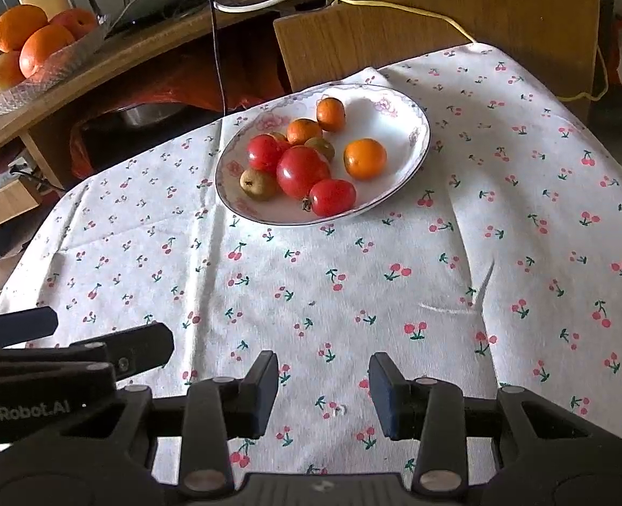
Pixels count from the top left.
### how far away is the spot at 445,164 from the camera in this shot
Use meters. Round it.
The distance between the lens and the spot at 445,164 is 0.29 meters.

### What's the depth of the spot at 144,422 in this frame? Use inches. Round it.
In this image, the depth of the spot at 144,422 is roughly 3 inches.

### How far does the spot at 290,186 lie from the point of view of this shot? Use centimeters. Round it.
Relative to the camera, the spot at 290,186 sits at a depth of 29 centimeters.

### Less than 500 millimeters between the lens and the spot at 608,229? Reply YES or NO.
YES

